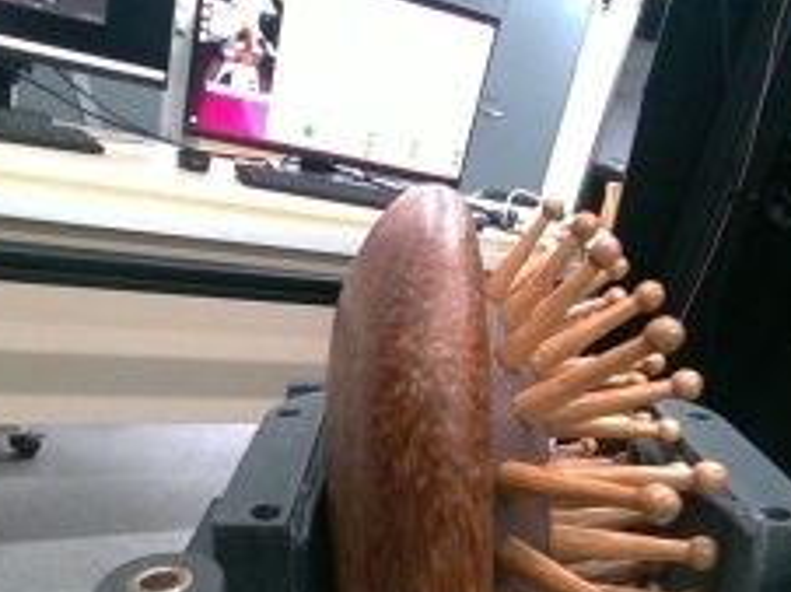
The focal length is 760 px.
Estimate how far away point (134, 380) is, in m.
1.33
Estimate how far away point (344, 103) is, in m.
1.58
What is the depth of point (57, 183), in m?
1.13
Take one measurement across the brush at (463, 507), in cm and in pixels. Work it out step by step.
Real span ≈ 3.9 cm
Endpoints: (330, 507), (680, 507)
Apparent span = 680 - 330 = 350 px
